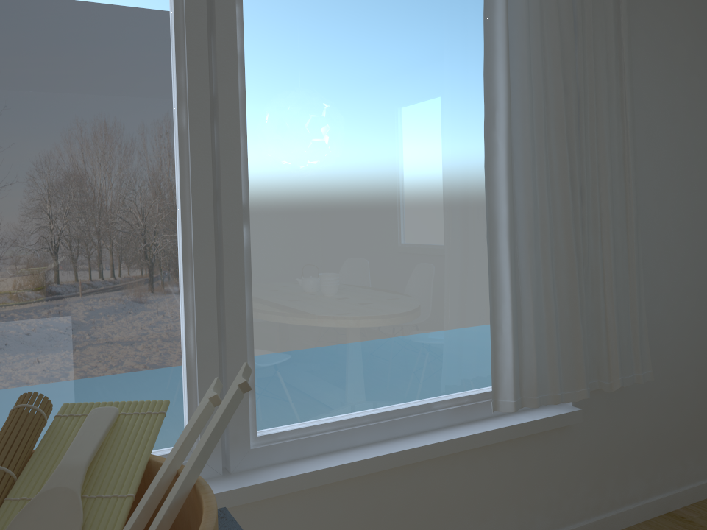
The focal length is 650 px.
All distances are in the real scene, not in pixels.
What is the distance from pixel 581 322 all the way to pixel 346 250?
2.98 feet

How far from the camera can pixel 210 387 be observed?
27.7 inches

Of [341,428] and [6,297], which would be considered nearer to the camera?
[6,297]

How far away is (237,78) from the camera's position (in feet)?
6.31

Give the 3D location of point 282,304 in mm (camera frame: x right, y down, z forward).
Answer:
(-224, 124, 2072)

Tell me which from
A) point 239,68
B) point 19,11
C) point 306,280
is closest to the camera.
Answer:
point 19,11

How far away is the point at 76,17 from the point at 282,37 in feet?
1.98

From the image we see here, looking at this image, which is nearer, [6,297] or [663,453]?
[6,297]

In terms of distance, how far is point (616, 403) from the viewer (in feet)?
8.81

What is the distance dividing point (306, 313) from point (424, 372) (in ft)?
1.69

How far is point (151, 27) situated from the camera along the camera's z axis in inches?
72.0

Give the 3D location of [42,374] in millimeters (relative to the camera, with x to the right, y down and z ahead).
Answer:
(-834, 292, 1756)

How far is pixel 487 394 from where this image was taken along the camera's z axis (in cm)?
247

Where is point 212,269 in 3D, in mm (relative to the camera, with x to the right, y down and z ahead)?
(-416, 12, 1925)

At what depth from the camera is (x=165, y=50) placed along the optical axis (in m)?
1.85

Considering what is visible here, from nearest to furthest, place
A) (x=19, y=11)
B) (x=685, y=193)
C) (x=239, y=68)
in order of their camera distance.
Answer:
(x=19, y=11) < (x=239, y=68) < (x=685, y=193)

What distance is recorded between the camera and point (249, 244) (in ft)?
6.53

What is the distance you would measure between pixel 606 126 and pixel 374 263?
1.07m

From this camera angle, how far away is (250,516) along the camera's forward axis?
6.44ft

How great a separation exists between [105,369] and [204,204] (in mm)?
537

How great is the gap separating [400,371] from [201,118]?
3.56 feet

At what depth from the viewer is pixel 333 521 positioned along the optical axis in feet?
6.88

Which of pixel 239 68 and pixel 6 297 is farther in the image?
pixel 239 68
